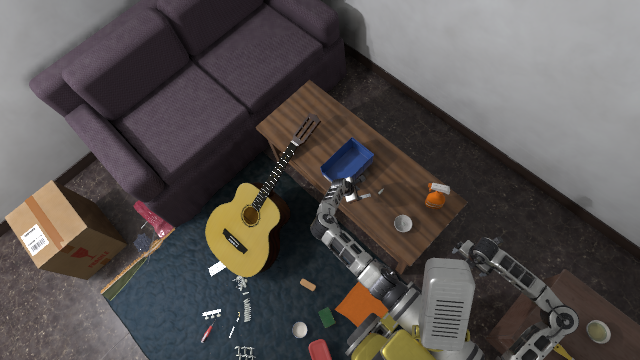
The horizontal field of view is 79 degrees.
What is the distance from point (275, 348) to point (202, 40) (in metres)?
1.829

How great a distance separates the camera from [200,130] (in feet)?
7.179

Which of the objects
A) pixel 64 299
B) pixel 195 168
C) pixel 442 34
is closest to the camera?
pixel 442 34

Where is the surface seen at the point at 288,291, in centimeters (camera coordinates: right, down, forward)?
(-18.2, 64.4, 224.3)

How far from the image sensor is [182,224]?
2468 millimetres

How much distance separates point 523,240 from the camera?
223.2 centimetres

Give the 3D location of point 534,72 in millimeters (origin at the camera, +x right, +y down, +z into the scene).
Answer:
(978, -490, 1773)

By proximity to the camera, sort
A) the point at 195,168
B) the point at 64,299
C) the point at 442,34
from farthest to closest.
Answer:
1. the point at 64,299
2. the point at 195,168
3. the point at 442,34

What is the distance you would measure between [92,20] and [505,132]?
2.371 metres

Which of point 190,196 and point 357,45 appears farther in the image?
point 357,45

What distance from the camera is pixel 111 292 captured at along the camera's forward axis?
2.337m

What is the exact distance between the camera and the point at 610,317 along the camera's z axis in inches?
60.61

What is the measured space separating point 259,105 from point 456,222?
135.6cm

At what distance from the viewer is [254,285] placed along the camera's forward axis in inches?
89.58

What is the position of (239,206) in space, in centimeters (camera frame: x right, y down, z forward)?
(-45.1, 14.8, 217.8)

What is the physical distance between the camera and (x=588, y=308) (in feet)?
5.116

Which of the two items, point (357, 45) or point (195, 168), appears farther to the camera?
point (357, 45)

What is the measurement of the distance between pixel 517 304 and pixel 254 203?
4.681 ft

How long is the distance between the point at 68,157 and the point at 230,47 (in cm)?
130.1

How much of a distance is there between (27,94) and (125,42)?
63.9 cm

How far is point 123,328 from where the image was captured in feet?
7.406

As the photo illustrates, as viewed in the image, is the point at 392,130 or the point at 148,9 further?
the point at 392,130

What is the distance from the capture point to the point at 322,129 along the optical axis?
6.918 ft
